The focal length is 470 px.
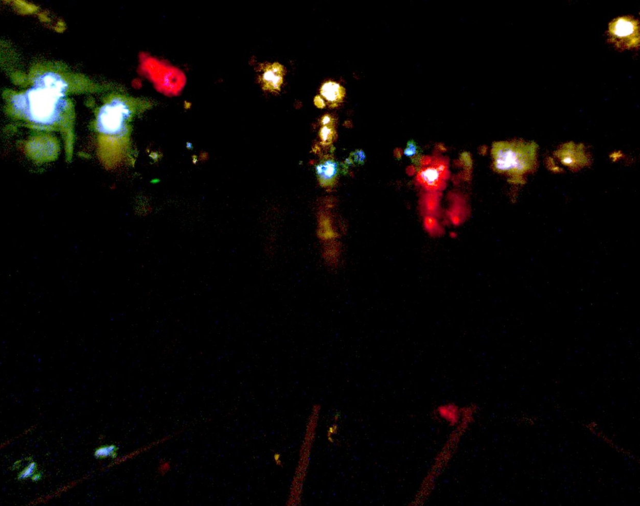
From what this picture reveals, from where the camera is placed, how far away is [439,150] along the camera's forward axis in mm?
36875

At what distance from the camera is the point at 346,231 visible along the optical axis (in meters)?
11.2

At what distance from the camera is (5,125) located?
10.3 meters

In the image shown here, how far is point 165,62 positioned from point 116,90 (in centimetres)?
2700

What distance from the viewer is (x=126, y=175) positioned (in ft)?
55.7

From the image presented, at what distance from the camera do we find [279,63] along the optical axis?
143ft

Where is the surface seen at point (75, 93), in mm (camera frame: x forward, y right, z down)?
(12011, -6557, -4213)

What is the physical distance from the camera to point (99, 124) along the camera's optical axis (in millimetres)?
14596

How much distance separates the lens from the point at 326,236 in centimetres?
1068

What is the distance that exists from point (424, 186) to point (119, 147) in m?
16.0

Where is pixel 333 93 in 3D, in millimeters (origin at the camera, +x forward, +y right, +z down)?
(47202, 1506, -16568)

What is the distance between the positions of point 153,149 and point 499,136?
124 ft

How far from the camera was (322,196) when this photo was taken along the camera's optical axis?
21.8 meters

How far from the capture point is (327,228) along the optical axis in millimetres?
11816

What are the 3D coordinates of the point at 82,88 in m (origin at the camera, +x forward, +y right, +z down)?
(11.42, -6.06, -4.14)

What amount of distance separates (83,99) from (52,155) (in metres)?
1.90
